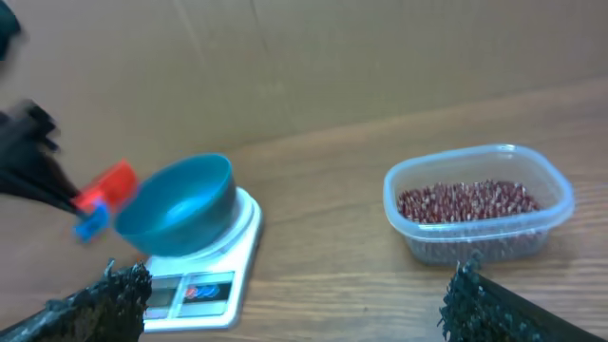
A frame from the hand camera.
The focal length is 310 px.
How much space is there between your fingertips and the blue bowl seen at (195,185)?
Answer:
42.3 centimeters
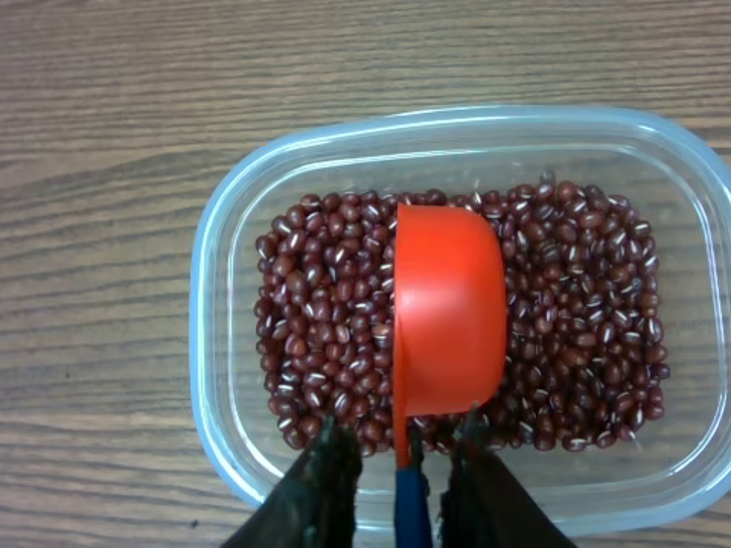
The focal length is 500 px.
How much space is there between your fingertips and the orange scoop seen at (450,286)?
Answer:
4.9 centimeters
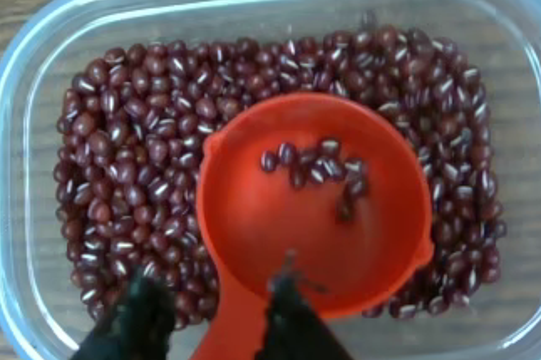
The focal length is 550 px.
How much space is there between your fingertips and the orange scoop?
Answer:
6.6 centimeters
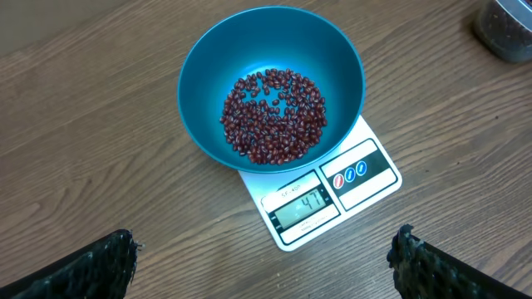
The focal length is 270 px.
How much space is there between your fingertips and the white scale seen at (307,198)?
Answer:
20.0 centimeters
